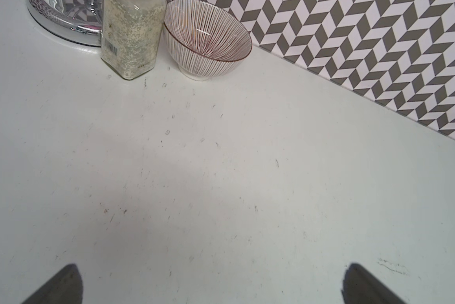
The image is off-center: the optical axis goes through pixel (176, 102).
Work out the vector from the gripper's fingertips to the spice jar, giving x, y, z in cm along the camera axes x forward, y right, z down. Answer: 15.9, -7.0, -14.8
